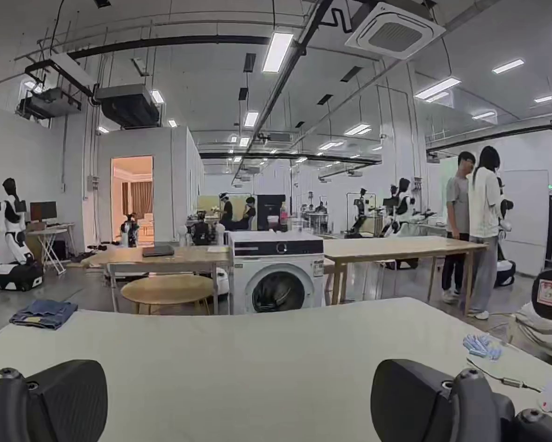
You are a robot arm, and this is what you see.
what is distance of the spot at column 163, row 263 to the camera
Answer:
It's roughly 4.9 ft from the lens.
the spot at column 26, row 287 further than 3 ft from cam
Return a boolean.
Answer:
true
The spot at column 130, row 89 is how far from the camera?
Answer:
The depth is 14.1 ft.
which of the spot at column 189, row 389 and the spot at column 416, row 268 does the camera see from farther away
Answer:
The spot at column 416, row 268 is more distant.
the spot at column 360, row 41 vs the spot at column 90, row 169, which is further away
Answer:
That's the spot at column 90, row 169.
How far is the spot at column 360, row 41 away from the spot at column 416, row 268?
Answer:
Straight line: 12.2 ft.
